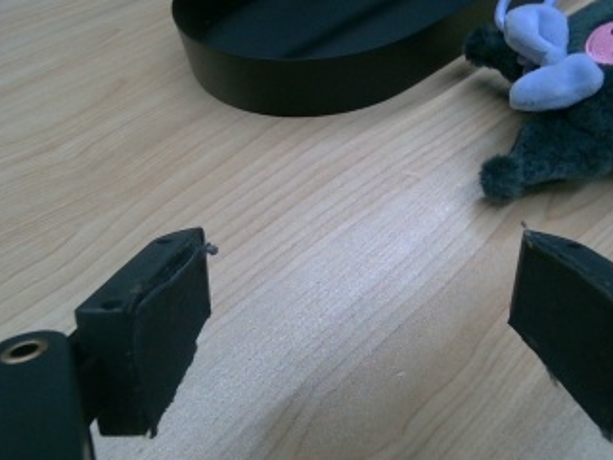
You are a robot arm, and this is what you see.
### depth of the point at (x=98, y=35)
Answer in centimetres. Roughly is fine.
roughly 28 cm

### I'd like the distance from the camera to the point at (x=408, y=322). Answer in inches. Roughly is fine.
roughly 5 in

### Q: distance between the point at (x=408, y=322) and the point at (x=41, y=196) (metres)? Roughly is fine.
roughly 0.17 m

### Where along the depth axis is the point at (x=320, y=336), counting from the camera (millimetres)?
roughly 136 mm

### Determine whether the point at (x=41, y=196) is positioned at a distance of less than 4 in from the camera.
no

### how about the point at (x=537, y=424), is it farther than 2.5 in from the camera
yes

